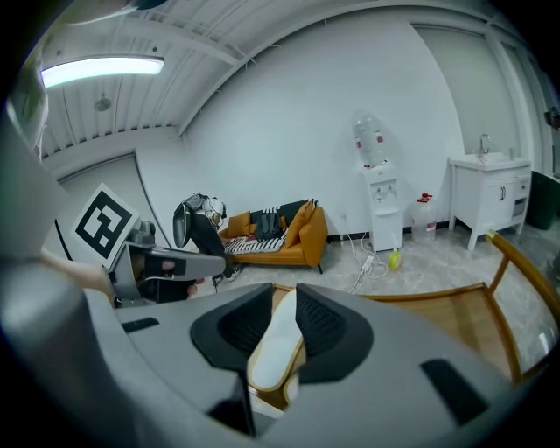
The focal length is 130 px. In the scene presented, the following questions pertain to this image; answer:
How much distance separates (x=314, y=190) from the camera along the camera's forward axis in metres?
1.550

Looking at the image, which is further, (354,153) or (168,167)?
(168,167)

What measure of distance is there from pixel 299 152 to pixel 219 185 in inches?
62.09

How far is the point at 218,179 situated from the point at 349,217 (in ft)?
7.248

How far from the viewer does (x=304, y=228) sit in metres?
1.123

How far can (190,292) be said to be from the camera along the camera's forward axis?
0.150 metres

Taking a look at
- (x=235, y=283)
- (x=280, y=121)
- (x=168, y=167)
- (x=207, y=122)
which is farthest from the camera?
(x=168, y=167)

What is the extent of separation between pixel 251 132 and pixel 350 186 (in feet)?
4.767

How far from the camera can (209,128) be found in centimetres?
181.1

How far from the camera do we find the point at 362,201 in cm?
134.7

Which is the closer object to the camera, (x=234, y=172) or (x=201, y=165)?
(x=234, y=172)

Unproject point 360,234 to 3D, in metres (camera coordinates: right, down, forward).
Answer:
(0.953, 0.179, 1.511)

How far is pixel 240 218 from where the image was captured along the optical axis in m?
2.058

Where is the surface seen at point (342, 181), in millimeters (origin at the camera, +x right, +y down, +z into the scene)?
(651, -437, 1362)

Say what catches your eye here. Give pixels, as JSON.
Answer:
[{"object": "slipper", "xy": [275, 346]}]

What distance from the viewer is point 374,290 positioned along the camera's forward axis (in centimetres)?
86.1

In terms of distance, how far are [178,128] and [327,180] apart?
3125mm

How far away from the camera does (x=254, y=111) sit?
1.421 meters
